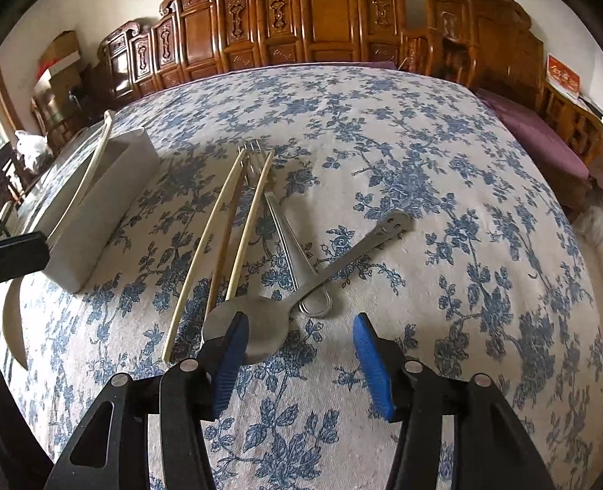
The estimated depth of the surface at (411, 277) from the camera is 146 millimetres.
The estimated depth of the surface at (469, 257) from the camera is 148 millimetres.
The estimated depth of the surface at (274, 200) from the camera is 192 millimetres.
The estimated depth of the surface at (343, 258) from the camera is 159 millimetres.
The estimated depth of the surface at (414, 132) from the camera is 252 millimetres.
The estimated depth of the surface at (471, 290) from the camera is 134 millimetres.
